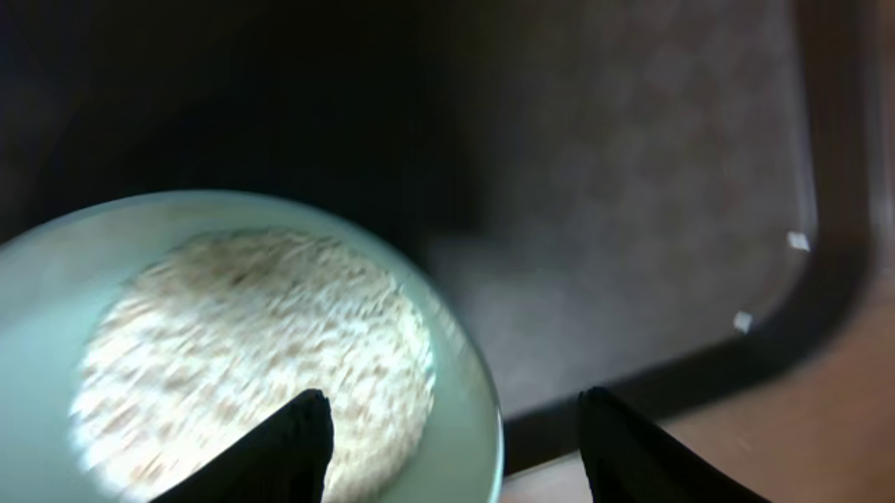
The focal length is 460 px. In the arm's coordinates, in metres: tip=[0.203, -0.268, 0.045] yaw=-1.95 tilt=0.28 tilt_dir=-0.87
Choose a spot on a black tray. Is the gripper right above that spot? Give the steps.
Black tray: pixel (595, 196)
Where the gripper would land: (431, 346)
Gap right in the picture ≈ 0.049 m
Gap up in the picture ≈ 0.042 m
Picture right, in the arm's axes = (cos(yaw), sin(yaw)) = (cos(-1.95), sin(-1.95)) = (-0.370, -0.929)
Picture up, in the arm's axes = (-sin(yaw), cos(yaw)) = (0.929, -0.370)
Move = gap right × picture right + gap up × picture up = 0.049 × (-0.370, -0.929) + 0.042 × (0.929, -0.370) = (0.021, -0.061) m
New position = tip + move = (0.203, -0.268) + (0.021, -0.061) = (0.224, -0.329) m
Length of the move = √(0.021² + (-0.061)²) = 0.065 m
Lined up (within 0.02 m)? 0.065 ≥ 0.02, so no
